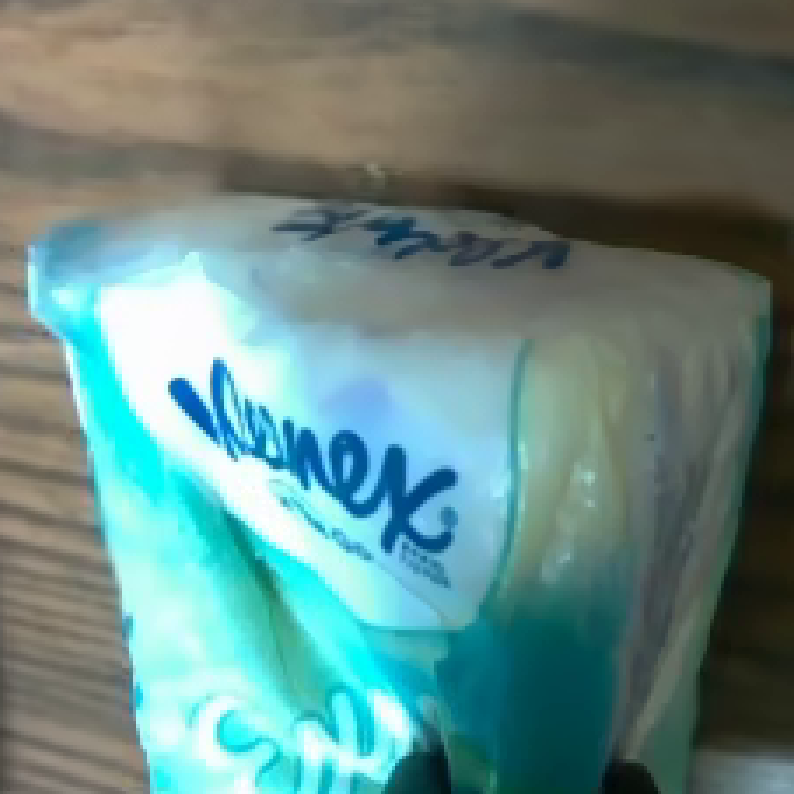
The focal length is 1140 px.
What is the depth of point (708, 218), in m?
0.086
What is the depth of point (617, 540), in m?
0.067
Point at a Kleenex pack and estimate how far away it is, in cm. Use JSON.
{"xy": [417, 403], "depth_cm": 6.6}
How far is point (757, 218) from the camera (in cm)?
8.5
